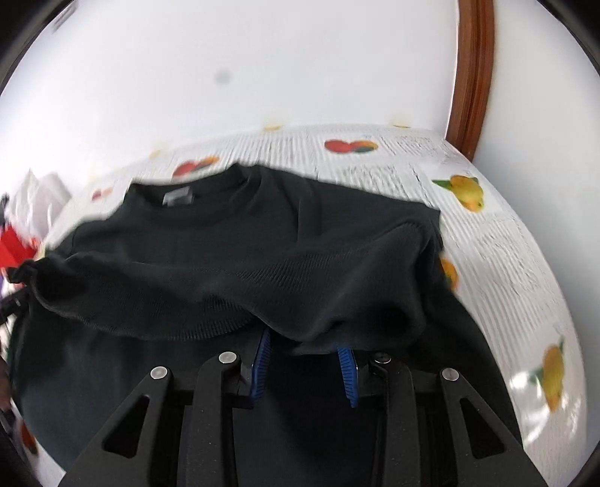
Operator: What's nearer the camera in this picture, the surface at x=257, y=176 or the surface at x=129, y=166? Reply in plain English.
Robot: Should be the surface at x=257, y=176.
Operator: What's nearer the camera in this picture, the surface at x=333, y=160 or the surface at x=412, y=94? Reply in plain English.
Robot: The surface at x=333, y=160 is nearer.
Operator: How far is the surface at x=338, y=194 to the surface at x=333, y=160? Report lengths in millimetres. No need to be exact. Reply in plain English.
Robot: That's roughly 98 millimetres.
